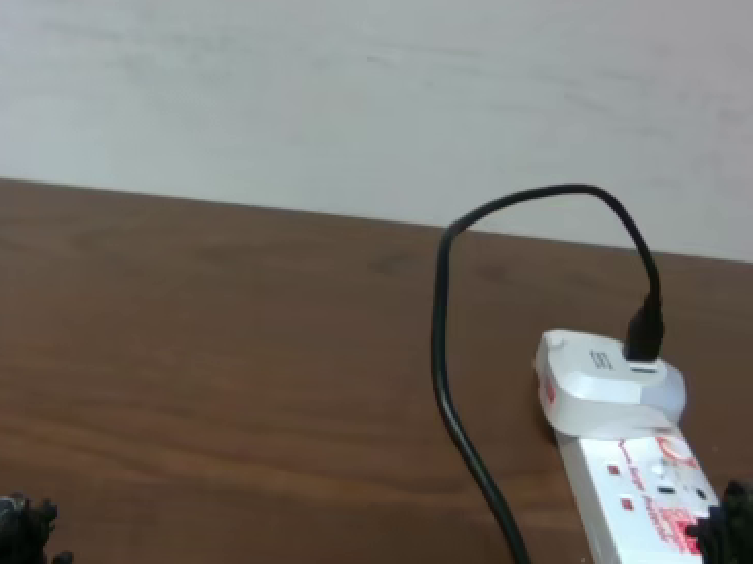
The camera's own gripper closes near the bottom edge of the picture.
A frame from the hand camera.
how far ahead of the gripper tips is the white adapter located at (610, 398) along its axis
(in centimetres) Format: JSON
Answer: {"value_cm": 20.9}
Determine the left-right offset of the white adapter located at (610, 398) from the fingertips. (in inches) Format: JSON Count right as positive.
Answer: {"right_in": 4.8}
